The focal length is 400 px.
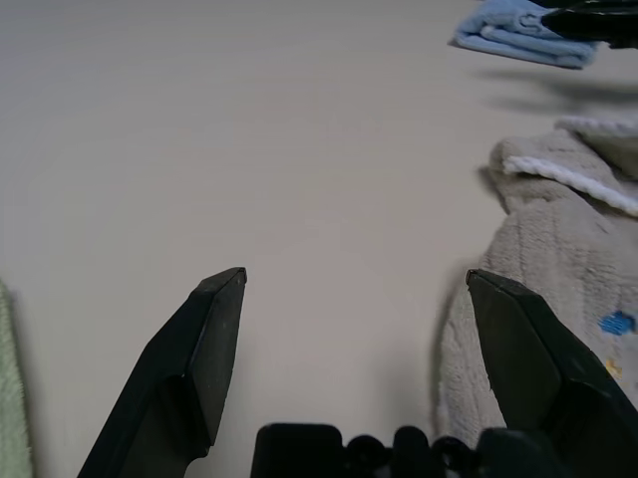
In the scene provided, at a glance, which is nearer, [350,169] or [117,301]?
[117,301]

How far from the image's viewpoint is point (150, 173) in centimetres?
28.5

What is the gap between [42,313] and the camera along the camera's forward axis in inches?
7.56

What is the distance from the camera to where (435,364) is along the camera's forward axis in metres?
0.176

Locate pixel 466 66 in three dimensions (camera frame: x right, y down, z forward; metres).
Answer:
(0.175, -0.214, 0.466)

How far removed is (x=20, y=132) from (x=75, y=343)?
248mm

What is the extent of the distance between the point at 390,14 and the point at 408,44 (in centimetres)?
16.3

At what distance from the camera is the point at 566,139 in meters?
0.266

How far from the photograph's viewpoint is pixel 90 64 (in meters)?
0.455

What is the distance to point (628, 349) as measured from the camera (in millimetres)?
164

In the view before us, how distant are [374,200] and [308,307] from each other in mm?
99

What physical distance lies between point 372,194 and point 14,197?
0.241 meters

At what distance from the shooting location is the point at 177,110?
36.4 centimetres

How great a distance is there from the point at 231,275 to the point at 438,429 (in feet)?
0.344

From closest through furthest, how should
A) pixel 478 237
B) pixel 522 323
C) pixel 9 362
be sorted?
pixel 522 323, pixel 9 362, pixel 478 237

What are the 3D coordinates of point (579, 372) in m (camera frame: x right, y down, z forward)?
(0.049, 0.024, 0.073)

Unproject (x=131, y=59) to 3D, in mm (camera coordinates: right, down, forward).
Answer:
(-228, -224, 468)

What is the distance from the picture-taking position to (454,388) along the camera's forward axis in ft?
0.530

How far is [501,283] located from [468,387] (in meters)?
0.079

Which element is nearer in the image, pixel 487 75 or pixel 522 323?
pixel 522 323

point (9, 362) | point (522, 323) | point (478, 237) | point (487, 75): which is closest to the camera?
point (522, 323)

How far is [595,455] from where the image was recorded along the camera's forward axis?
0.069 metres

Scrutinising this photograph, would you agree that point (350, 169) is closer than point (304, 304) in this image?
No
